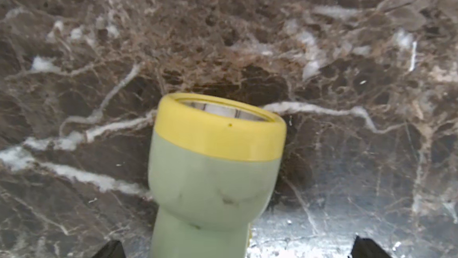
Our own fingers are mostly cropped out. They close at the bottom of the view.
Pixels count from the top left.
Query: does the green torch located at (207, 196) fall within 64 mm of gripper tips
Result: yes
